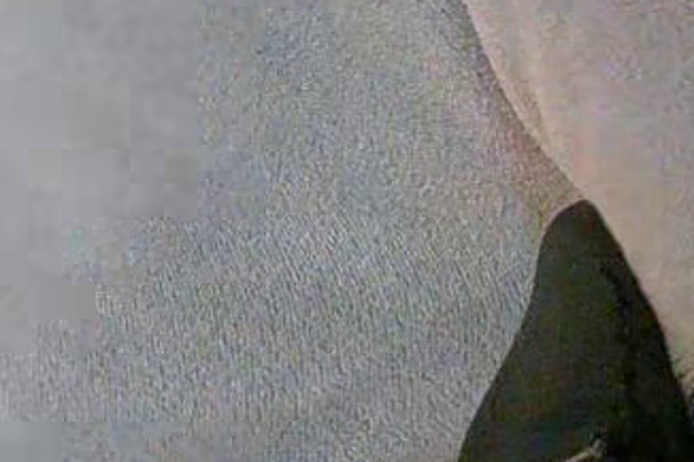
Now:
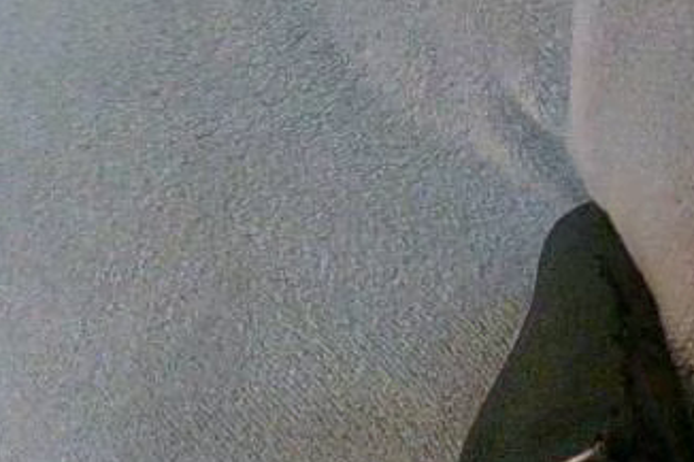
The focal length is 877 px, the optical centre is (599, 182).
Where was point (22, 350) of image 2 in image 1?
out of view
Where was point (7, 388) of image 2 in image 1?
out of view
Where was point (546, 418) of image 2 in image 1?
on the gripper
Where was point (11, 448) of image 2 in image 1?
out of view
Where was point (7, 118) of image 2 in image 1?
out of view
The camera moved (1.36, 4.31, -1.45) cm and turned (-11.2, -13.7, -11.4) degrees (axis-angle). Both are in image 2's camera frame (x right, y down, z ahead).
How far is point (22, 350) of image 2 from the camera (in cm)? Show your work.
In image 1: out of view, so can't triangulate
Estimated depth ≈ 11.4 cm
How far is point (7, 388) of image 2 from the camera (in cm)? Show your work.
In image 1: out of view, so can't triangulate
Estimated depth ≈ 11.3 cm
